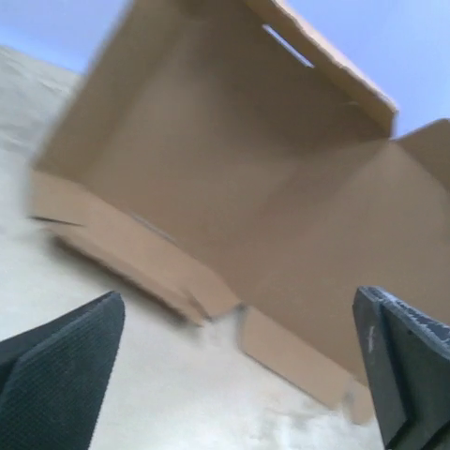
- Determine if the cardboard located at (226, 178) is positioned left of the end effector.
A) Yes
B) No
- A
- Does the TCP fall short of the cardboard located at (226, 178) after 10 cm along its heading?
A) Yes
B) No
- A
